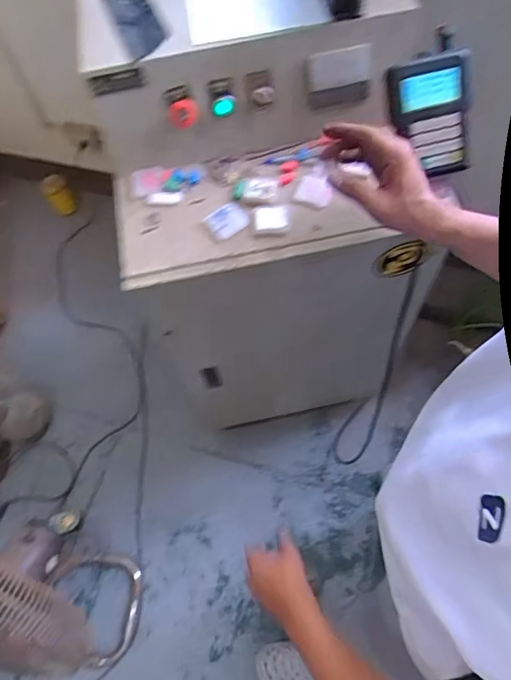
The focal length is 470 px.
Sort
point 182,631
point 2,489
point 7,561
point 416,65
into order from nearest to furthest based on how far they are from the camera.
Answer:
point 416,65 → point 7,561 → point 182,631 → point 2,489

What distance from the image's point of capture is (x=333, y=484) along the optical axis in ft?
4.86

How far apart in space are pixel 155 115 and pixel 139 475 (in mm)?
1115

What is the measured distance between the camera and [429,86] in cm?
61.6

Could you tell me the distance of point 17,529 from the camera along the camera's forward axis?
4.767 feet

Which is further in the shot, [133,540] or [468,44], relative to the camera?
[133,540]

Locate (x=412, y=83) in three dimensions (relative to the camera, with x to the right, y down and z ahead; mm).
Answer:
(205, -336, 612)

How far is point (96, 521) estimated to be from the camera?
1441 millimetres

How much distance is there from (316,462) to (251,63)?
1.15 m

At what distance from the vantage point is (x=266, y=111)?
0.81 m

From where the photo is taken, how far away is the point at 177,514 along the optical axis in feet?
4.87

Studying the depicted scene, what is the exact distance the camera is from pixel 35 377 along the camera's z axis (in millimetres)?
1644

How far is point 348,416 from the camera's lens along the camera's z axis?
1.53 metres

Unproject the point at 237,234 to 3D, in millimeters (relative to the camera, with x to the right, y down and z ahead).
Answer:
(-29, -170, 758)

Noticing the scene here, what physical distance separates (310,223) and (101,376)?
4.123 feet

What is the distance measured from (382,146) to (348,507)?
1.23 meters

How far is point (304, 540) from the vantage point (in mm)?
1422

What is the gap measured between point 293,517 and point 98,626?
63.8 cm

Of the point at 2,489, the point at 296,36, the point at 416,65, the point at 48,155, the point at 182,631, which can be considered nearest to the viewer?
the point at 416,65

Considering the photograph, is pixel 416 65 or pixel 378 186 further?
pixel 416 65

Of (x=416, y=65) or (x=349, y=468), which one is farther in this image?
(x=349, y=468)

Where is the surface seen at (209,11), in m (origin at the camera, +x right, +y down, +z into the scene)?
(-0.089, -0.635, 0.902)

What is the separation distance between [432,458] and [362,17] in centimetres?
70.7
